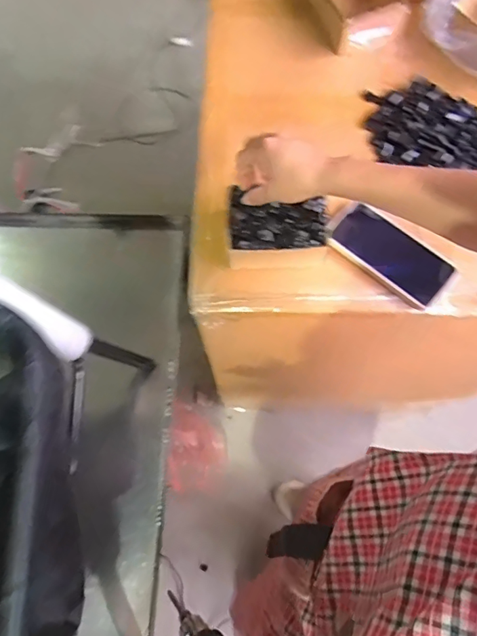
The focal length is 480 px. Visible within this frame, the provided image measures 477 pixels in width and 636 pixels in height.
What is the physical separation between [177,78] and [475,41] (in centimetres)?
129.4

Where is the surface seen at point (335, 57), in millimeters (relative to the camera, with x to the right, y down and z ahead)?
(145, -391, 727)

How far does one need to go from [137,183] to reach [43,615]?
146.7cm

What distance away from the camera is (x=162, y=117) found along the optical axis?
1759 millimetres

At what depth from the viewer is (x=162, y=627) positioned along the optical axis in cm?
115.6

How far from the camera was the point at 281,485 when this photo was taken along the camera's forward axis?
130.7cm

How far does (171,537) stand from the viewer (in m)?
1.197

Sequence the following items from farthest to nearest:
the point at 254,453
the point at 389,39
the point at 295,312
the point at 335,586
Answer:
the point at 254,453 > the point at 389,39 > the point at 295,312 > the point at 335,586

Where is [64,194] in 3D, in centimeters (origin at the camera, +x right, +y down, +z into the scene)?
(-59.5, -41.9, 164.8)

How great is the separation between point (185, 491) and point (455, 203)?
3.455 ft

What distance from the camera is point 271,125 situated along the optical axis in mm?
709

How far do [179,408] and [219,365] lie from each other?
0.528 metres

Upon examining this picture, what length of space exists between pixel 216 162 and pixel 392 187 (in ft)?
0.926

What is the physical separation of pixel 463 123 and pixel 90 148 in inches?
51.42

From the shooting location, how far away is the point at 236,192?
1.952 ft

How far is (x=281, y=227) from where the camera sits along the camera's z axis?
1.927 ft

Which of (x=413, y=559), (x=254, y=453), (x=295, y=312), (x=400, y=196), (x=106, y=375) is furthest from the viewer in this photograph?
(x=254, y=453)

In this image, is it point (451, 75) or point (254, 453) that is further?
point (254, 453)

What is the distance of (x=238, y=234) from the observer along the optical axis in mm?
591

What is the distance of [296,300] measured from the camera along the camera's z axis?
61.0 centimetres

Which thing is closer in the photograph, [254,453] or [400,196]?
[400,196]

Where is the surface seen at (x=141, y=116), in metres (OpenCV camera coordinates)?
(-0.358, -0.742, 1.779)

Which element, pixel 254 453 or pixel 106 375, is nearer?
pixel 106 375
